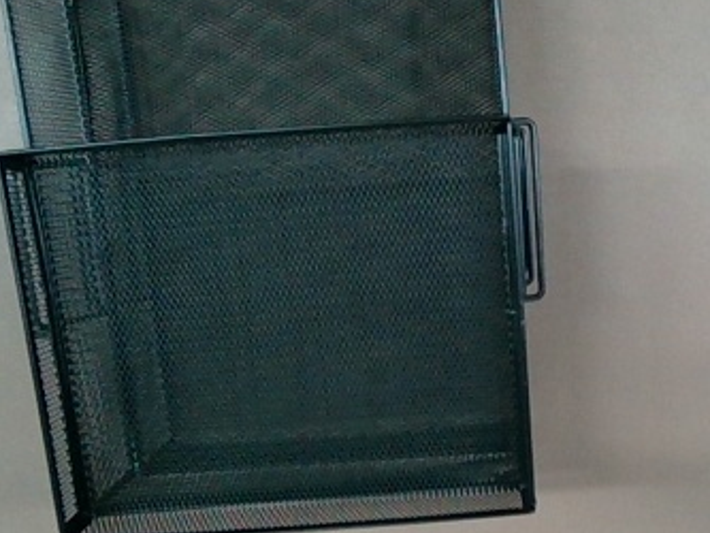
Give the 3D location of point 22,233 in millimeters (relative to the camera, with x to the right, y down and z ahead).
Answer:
(-165, -16, 445)

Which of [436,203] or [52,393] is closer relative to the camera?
[52,393]

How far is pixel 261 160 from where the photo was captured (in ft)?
1.803

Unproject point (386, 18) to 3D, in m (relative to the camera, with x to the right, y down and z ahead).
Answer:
(0.022, -0.157, 0.537)

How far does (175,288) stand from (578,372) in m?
0.274

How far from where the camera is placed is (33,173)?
44.0 centimetres

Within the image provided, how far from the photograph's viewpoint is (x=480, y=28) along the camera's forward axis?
0.529m

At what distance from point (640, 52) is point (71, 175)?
1.139 feet

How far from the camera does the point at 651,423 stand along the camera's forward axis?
53.6 cm

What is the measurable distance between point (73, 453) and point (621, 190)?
360mm

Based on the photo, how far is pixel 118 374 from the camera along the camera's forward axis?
0.523 metres

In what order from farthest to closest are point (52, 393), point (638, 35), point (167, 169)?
point (167, 169)
point (638, 35)
point (52, 393)

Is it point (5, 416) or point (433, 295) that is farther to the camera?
point (5, 416)

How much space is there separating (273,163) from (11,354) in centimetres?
22.7

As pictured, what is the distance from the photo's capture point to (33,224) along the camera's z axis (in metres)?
0.445

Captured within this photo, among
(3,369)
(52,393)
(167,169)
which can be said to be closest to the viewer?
(52,393)

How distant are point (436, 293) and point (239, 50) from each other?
7.88 inches

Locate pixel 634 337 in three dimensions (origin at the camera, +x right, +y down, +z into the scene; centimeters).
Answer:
(18.7, 4.8, 53.3)

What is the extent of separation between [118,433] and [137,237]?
0.414 ft

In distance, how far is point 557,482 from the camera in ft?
1.805

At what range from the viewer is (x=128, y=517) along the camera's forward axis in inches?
17.29

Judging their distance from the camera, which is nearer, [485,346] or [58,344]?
[58,344]

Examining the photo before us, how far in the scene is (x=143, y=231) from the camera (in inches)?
22.14
